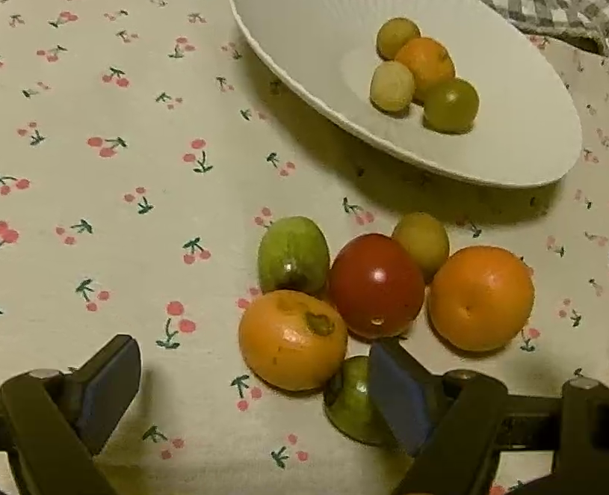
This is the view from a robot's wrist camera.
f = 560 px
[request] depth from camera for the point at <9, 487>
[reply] Close to 13.7cm.
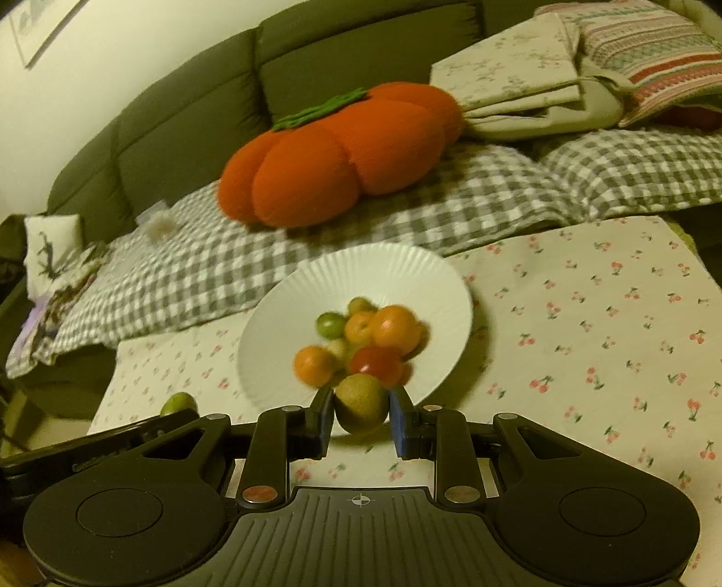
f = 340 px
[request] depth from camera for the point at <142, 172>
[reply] Close to 90.8cm.
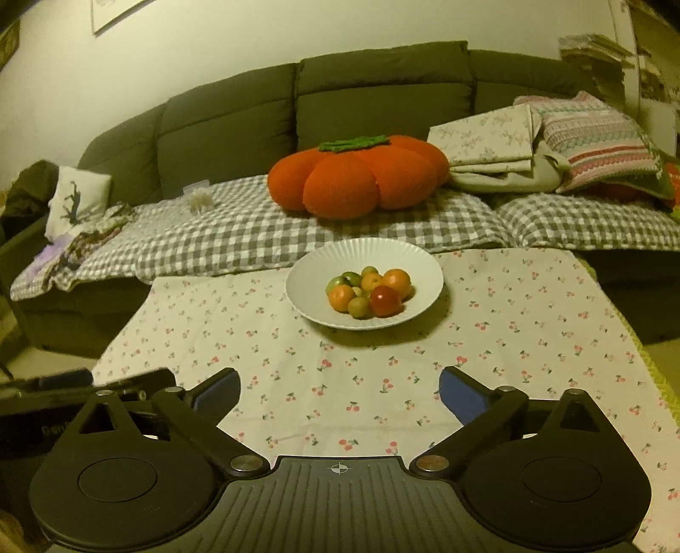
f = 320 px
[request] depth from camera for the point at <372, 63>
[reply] Close to 83.9cm.
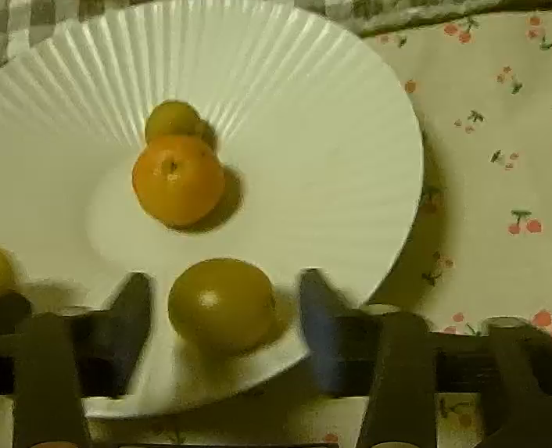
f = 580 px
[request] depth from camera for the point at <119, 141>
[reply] Close to 27.1cm.
